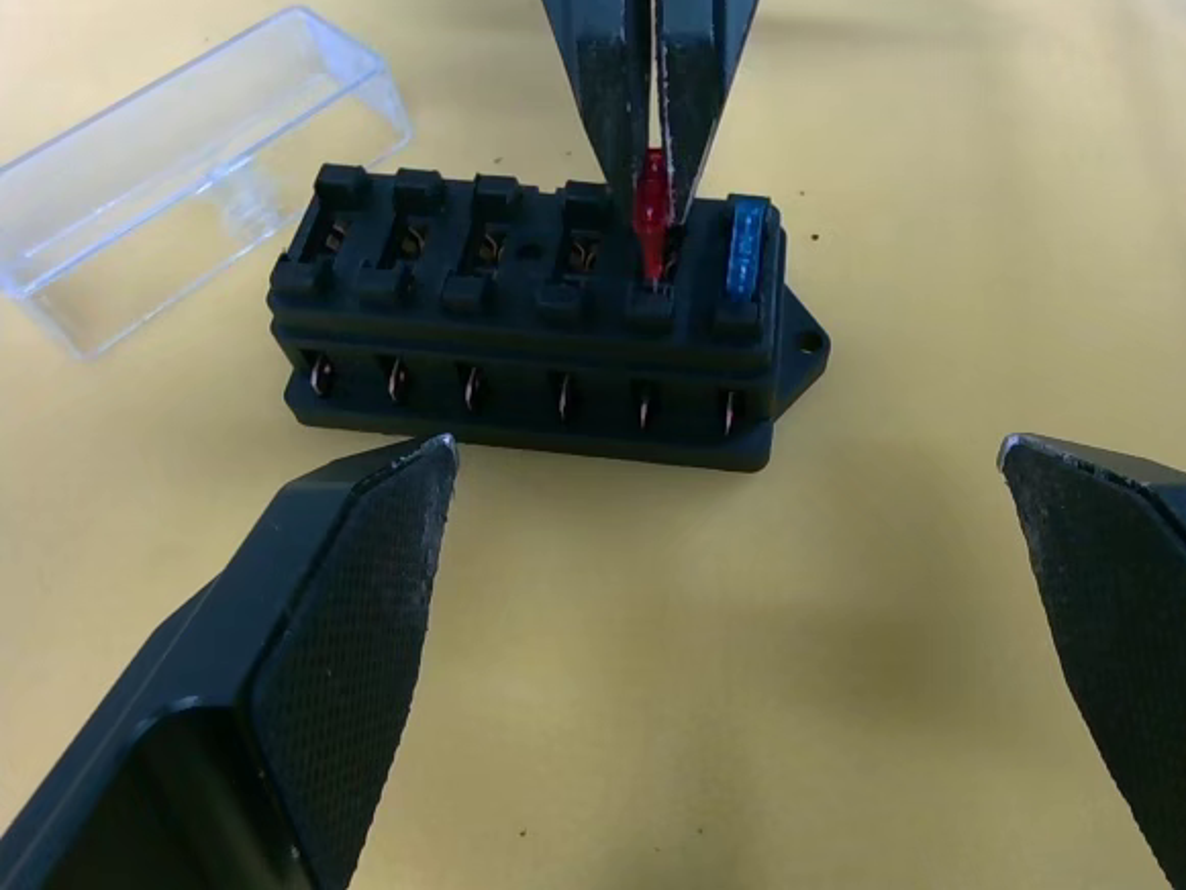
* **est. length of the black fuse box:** 100 millimeters
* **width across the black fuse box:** 46 millimeters
